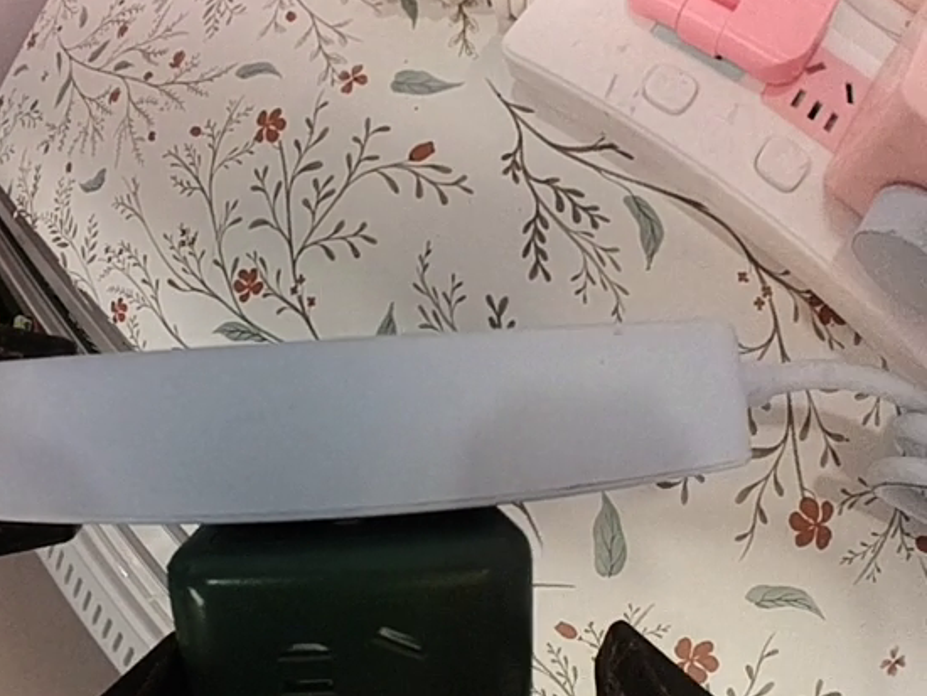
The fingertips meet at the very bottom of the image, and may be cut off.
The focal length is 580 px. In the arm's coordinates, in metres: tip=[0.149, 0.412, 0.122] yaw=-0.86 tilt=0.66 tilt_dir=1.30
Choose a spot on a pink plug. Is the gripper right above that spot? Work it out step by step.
Pink plug: pixel (760, 16)
Going straight down, the gripper lands at: (397, 663)
Gap right in the image ≈ 0.097 m
Gap up in the image ≈ 0.155 m
Image right, in the arm's axes = (cos(yaw), sin(yaw)) = (cos(-0.86), sin(-0.86)) = (0.652, -0.758)
Image up, in the arm's axes = (-sin(yaw), cos(yaw)) = (0.758, 0.652)
Move = gap right × image right + gap up × image up = 0.097 × (0.652, -0.758) + 0.155 × (0.758, 0.652) = (0.181, 0.028) m
Target = tip + move = (0.149, 0.412) + (0.181, 0.028) = (0.330, 0.440) m
Distance to move = √(0.181² + 0.028²) = 0.183 m
Lined up (within 0.02 m)? 0.183 ≥ 0.02, so no
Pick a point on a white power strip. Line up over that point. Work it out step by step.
White power strip: pixel (617, 74)
Going straight down, the gripper lands at: (397, 663)
Gap right in the image ≈ 0.048 m
Gap up in the image ≈ 0.150 m
Image right, in the arm's axes = (cos(yaw), sin(yaw)) = (cos(-0.86), sin(-0.86)) = (0.652, -0.758)
Image up, in the arm's axes = (-sin(yaw), cos(yaw)) = (0.758, 0.652)
Move = gap right × image right + gap up × image up = 0.048 × (0.652, -0.758) + 0.150 × (0.758, 0.652) = (0.145, 0.061) m
Target = tip + move = (0.149, 0.412) + (0.145, 0.061) = (0.294, 0.473) m
Distance to move = √(0.145² + 0.061²) = 0.157 m
Lined up before the move (within 0.02 m)? 0.157 ≥ 0.02, so no
